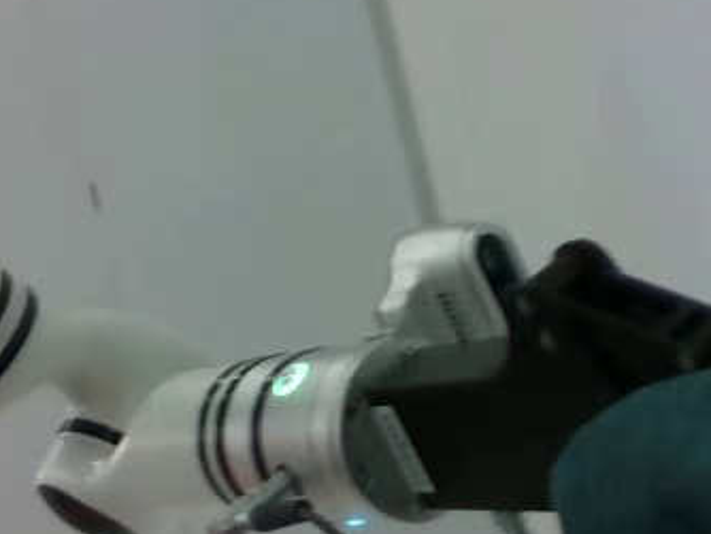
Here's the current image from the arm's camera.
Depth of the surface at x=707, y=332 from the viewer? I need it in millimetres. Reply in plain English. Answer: The estimated depth of the surface at x=707, y=332 from the camera is 297 millimetres.
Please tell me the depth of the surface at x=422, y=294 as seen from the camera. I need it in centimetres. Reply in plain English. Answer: The estimated depth of the surface at x=422, y=294 from the camera is 42.9 centimetres.
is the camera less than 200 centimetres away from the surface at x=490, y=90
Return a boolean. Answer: true
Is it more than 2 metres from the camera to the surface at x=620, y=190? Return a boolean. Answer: false
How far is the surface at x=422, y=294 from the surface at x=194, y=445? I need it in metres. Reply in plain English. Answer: From the surface at x=422, y=294 to the surface at x=194, y=445 it is 0.112 metres.
